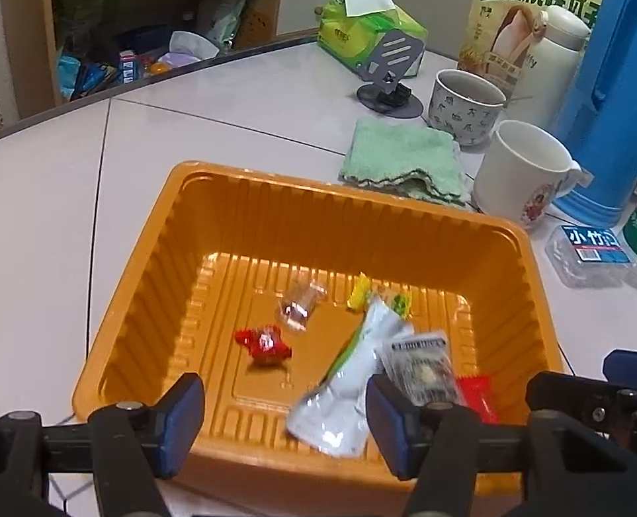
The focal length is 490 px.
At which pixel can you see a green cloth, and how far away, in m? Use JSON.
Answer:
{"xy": [403, 160], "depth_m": 0.472}

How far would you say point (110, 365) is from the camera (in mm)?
232

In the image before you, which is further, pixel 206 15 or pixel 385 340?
pixel 206 15

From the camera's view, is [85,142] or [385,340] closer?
[385,340]

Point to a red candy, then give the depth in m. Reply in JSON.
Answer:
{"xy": [264, 343], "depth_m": 0.307}

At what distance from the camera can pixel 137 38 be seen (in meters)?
1.11

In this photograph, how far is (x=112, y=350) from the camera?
0.769 ft

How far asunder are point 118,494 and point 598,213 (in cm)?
56.3

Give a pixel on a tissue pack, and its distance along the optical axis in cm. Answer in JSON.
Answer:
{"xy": [366, 28], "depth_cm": 60.5}

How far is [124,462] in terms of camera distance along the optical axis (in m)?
0.07

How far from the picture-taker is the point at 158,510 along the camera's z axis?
0.06 metres

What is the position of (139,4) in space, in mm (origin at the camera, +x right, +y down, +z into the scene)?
(-497, -725, 1201)

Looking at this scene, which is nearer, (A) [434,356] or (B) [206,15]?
(A) [434,356]

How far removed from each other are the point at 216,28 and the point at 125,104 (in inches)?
31.63

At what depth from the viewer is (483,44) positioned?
0.61 metres

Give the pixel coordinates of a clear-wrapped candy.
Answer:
(300, 305)

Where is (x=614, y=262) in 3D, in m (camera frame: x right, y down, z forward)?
(0.290, 0.004, 0.421)

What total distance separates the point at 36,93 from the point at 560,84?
3.405 ft

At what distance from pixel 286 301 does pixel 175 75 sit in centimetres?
38.3

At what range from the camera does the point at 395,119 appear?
58.2 cm

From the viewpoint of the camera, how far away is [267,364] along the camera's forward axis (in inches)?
12.60

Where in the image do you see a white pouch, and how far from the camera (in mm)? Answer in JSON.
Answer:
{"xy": [346, 388], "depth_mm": 293}

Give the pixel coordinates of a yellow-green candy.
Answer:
(383,299)
